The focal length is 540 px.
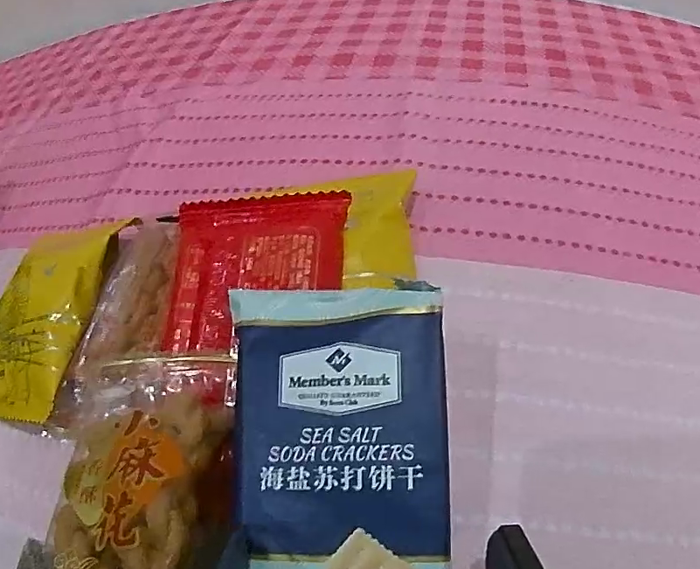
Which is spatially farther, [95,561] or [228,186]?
[228,186]

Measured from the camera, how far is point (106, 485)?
11.4 centimetres

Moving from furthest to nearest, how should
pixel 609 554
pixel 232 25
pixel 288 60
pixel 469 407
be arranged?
pixel 232 25 → pixel 288 60 → pixel 469 407 → pixel 609 554

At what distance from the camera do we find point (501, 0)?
35.9 centimetres

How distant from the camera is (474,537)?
135 millimetres

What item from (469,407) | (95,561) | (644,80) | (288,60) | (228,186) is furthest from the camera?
(288,60)

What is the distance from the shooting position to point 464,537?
135 millimetres

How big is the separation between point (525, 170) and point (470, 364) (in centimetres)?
10.5

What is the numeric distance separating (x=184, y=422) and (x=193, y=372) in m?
0.02

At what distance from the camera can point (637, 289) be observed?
18.2cm

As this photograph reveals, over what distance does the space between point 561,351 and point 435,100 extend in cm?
15.9

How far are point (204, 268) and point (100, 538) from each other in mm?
94

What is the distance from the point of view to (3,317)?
0.640 feet

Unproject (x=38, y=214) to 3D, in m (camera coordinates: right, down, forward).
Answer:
(-0.173, -0.047, 0.267)

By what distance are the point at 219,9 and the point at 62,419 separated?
379 millimetres

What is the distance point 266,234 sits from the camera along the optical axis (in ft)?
0.58

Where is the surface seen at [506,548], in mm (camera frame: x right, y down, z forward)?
(32, 52, 95)

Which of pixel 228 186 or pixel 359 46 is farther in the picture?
pixel 359 46

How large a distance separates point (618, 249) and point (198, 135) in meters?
0.22

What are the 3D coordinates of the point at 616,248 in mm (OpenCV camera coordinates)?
(104, -18, 195)

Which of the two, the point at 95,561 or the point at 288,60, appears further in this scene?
the point at 288,60

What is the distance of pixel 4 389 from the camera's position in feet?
0.59

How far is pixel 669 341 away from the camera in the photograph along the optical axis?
166 millimetres
